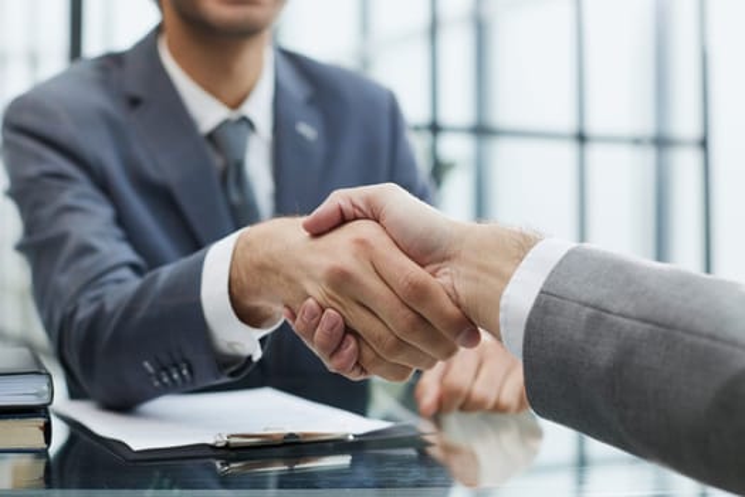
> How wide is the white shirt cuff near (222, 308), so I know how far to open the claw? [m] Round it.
Roughly 0.06 m
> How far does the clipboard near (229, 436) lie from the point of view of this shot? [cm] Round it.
Roughly 118 cm
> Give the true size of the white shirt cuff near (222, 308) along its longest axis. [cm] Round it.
Roughly 10 cm
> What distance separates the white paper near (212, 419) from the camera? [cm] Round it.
Roughly 130 cm
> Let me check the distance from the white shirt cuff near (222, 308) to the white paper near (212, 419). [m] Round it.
Roughly 0.09 m
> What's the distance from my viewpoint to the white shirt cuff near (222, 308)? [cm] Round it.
Roughly 132 cm
